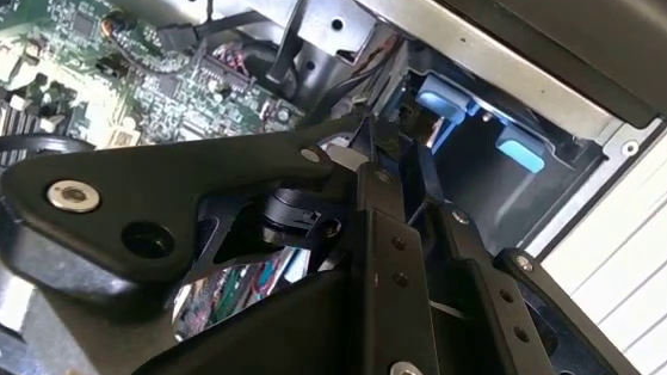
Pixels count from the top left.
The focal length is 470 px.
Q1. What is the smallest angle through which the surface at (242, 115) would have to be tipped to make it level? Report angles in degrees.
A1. 1

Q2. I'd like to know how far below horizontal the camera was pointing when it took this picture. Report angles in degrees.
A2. 61

